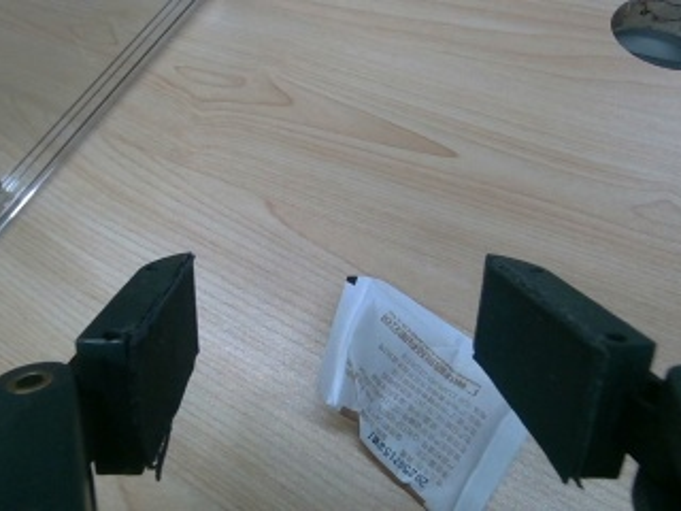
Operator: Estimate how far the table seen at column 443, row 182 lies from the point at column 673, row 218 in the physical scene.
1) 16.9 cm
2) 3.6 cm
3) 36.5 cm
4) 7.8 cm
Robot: 4
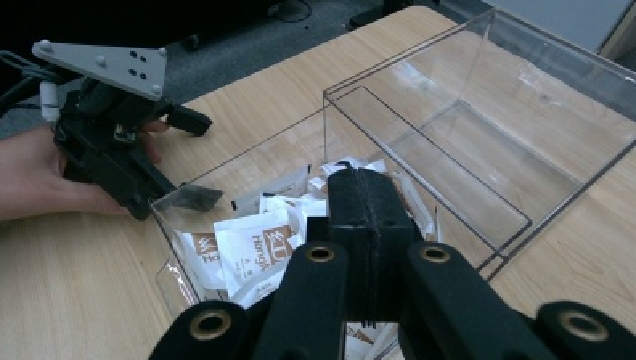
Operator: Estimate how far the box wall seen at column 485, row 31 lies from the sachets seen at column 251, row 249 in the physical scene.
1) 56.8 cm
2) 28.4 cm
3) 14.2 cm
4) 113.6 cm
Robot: 2
